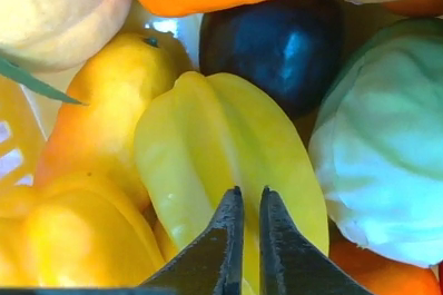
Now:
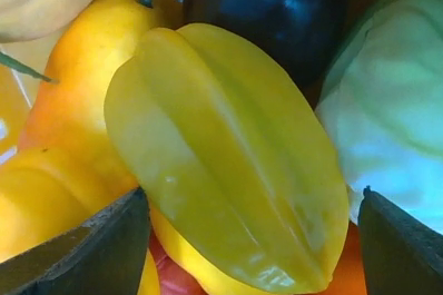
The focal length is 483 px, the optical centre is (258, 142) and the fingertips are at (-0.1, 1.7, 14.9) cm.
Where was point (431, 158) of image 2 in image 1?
[416, 177]
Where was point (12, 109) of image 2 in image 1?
[28, 140]
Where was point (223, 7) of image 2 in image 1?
[235, 48]
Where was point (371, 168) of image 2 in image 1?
[363, 186]
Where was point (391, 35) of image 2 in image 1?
[381, 71]
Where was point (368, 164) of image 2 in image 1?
[361, 182]
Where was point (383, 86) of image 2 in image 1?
[375, 114]
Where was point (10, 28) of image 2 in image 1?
[46, 56]
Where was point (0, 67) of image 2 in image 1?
[21, 100]
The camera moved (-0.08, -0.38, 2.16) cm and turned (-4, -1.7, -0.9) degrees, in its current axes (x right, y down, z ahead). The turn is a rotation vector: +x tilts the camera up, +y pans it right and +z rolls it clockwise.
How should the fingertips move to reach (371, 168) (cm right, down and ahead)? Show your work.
Match in image 1: (363, 186)
Lens distortion: small
Corrected for the turn = (363, 186) rotated by (4, 1.7, 0.9) degrees = (377, 154)
Disparity in y = 154 - 168 = -14 px
Pixels from centre = 154 - 142 = 12 px
Depth = (focal length * move down - pixels from centre * move ahead) / disparity = (483 * (-0.38) - 12 * 2.16) / (-14) = (-183.54 - 25.92) / (-14) = -209.46 / (-14) = 15.0 cm
Right of the camera = (x - centre x) * depth / focal length = (371 - 258) * 15.0 / 483 = 3.5 cm
Down from the camera = (y - centre y) * depth / focal length = (168 - 142) * 15.0 / 483 = 0.8 cm
Offset = (right, down, depth) - fingertips = (3.5, 0.8, 15.0) - (-0.1, 1.7, 14.9) = (3.6, -0.9, 0.1) cm
Is that point where the fingertips would close? maybe
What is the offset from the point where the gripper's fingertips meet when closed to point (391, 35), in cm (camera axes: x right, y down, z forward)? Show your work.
Match in image 1: (381, 71)
Lens distortion: small
Corrected for the turn = (381, 71) rotated by (4, 1.7, 0.9) degrees = (399, 38)
Disparity in x = 399 - 391 = 8 px, too small to triangulate
Depth by eye: about 14.9 cm
Right of the camera = (x - centre x) * depth / focal length = (391 - 258) * 14.9 / 483 = 4.1 cm
Down from the camera = (y - centre y) * depth / focal length = (35 - 142) * 14.9 / 483 = -3.3 cm
Offset = (right, down, depth) - fingertips = (4.1, -3.3, 14.9) - (-0.1, 1.7, 14.9) = (4.2, -5.0, 0.0) cm
Is that point where the fingertips would close? no
